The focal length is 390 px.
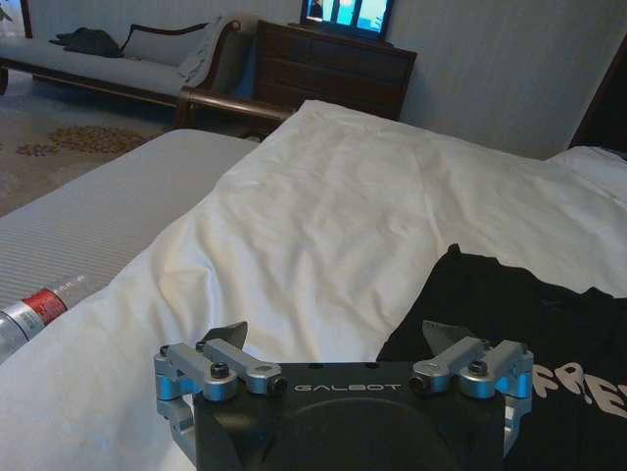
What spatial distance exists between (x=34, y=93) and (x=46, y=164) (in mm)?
1547

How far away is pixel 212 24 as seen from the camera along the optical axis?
107.83 inches

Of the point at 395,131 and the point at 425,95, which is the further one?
the point at 425,95

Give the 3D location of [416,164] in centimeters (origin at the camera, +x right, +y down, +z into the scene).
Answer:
(26.2, -19.9, 99.3)

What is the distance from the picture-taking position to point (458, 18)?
2.951 metres

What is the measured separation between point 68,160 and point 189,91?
1054 millimetres

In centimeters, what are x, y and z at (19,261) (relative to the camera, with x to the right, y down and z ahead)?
(-52.1, 3.5, 67.3)

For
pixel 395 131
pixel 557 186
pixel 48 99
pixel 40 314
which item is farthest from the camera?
pixel 48 99

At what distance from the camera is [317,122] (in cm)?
128.4

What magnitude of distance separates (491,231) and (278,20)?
300.3 cm

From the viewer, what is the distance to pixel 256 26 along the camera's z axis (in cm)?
270.2

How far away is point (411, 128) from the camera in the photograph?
147.5 centimetres

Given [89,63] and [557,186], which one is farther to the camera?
[89,63]

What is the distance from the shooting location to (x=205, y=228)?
0.538m

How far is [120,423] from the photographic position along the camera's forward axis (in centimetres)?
27.6

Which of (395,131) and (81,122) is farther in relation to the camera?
(81,122)

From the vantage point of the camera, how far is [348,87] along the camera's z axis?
2.824 m

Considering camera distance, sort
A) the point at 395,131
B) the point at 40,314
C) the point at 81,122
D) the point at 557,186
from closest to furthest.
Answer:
the point at 40,314
the point at 557,186
the point at 395,131
the point at 81,122

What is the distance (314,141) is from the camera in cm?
105.4

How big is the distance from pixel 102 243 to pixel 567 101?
362.1cm

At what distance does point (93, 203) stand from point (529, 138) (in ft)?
11.326

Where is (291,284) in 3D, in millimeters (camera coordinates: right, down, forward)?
(-29, 51, 465)

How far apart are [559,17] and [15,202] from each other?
3695mm
